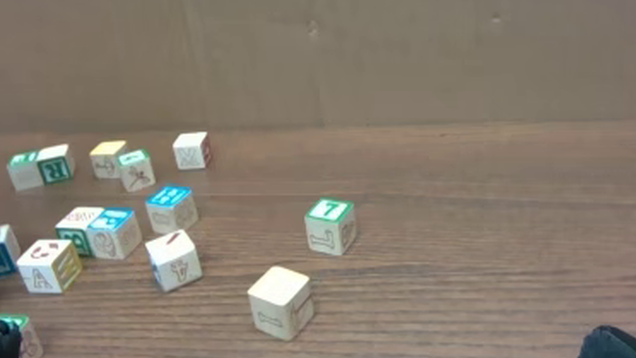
(1) State the lateral offset of the pale cube located at (279, 295) with respect to the gripper tips. Answer in a sentence.
Solution: The lateral move that lines the hand up with the pale cube located at (279, 295) is 2.3 cm left.
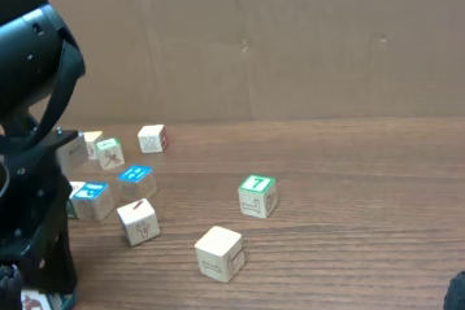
(2) State the lateral offset of the pale cube located at (218, 248) with respect to the gripper tips. Answer in a sentence.
Solution: The lateral move that lines the hand up with the pale cube located at (218, 248) is 2.3 cm left.
